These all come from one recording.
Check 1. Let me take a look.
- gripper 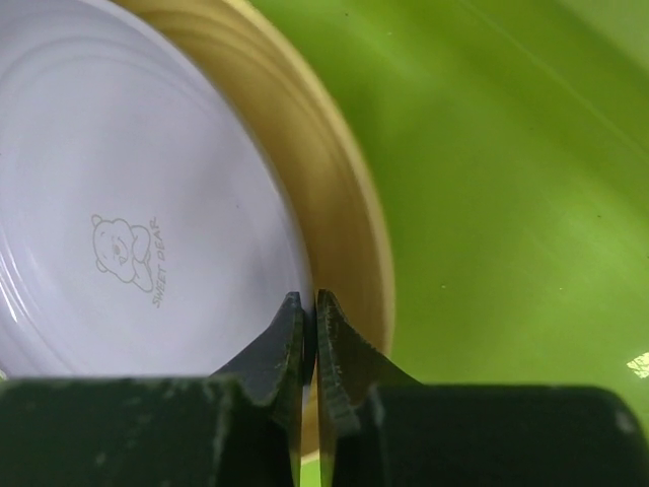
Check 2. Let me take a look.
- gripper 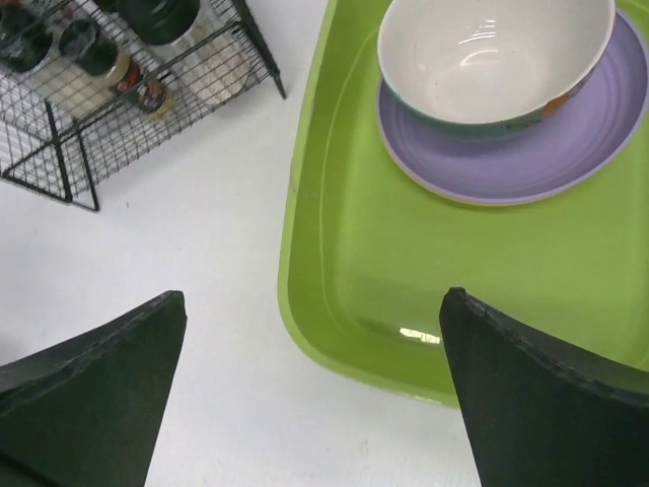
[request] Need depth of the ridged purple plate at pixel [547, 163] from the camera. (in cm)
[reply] 33.9cm
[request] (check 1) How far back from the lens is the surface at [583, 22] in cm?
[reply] 11.6cm
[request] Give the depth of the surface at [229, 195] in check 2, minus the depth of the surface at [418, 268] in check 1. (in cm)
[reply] 28.8cm
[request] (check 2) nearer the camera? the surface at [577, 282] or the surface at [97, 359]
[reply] the surface at [97, 359]
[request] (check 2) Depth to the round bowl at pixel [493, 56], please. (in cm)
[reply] 35.7cm
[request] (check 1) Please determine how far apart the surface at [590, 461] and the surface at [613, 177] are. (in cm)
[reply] 11.6cm
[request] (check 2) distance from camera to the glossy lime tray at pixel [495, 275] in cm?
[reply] 35.4cm
